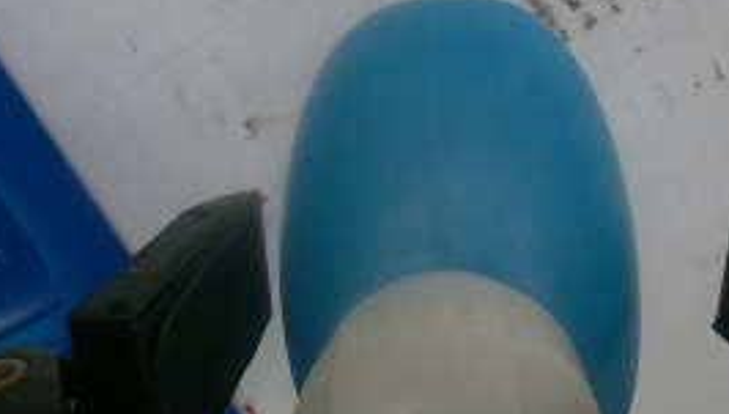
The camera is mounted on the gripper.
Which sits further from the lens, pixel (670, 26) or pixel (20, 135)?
Pixel (20, 135)
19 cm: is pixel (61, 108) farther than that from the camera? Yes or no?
Yes
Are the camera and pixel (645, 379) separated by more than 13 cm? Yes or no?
Yes
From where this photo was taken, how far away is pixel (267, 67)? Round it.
24 cm
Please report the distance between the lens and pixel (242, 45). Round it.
24 cm
